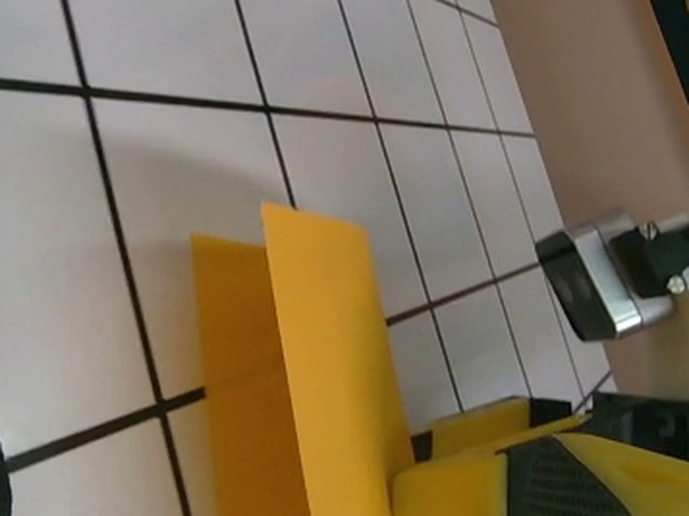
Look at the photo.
the surface at (58, 406) depth from viewpoint (cm) = 19.6
closest between the surface at (529, 321) and the surface at (348, 466) = surface at (348, 466)
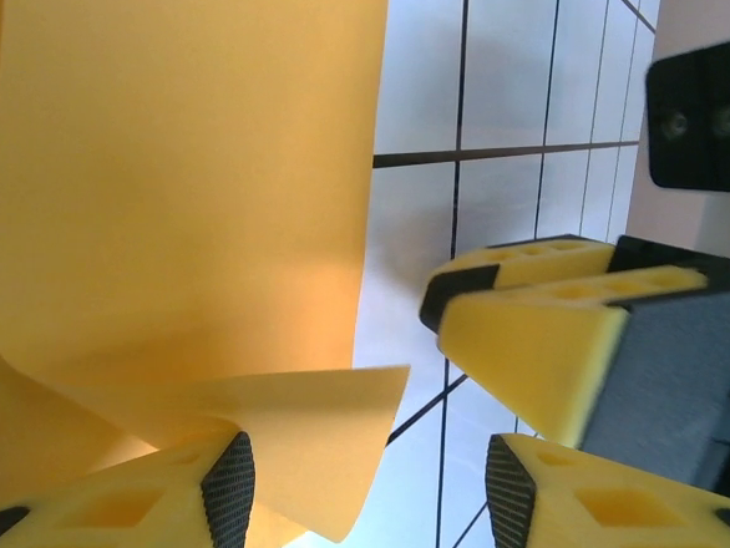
the surface at (50, 382) depth from viewpoint (cm) = 8.3
closest between the surface at (517, 478) and the surface at (304, 492) = surface at (517, 478)
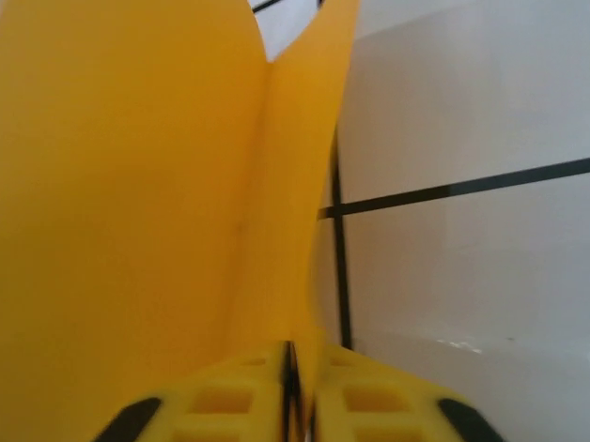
the surface at (435, 76) depth from viewpoint (cm) = 12.0
closest between the surface at (236, 344) and the surface at (564, 245) = surface at (564, 245)
